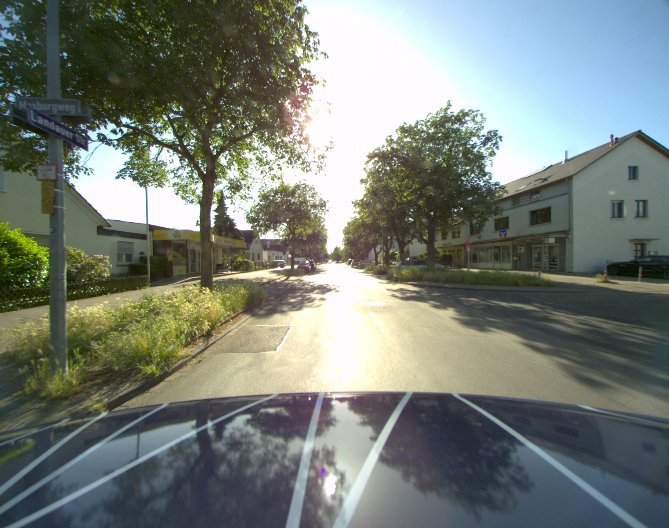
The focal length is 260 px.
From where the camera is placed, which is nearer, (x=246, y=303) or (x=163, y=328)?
(x=163, y=328)

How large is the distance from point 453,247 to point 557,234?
658 inches

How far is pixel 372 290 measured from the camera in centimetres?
1326

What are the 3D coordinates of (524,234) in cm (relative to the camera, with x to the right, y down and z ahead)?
(1744, -276, 2505)

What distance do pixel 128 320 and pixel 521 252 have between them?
2966 cm

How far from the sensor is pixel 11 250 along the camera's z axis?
757cm

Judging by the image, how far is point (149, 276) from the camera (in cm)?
1483

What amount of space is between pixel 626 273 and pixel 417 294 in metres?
17.1

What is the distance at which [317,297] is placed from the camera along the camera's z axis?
11104 millimetres

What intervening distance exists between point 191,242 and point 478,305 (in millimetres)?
19279

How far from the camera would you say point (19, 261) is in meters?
7.59

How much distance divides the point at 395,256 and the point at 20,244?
59887 mm

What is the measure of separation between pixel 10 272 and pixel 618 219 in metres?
33.8

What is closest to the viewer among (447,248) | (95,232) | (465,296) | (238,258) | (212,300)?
(212,300)

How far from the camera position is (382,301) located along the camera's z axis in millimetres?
10104

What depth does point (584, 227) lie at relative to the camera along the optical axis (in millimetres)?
20351

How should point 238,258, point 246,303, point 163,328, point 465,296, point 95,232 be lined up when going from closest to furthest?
point 163,328, point 246,303, point 465,296, point 95,232, point 238,258

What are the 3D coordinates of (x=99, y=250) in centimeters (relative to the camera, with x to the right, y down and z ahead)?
(-1268, -72, 1323)

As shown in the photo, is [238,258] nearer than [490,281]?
No

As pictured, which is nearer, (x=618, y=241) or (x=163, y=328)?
(x=163, y=328)

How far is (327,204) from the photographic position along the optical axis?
2859 centimetres

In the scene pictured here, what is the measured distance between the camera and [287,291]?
14.4 meters

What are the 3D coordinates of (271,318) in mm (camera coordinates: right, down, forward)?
(-1948, 1647, 7775)
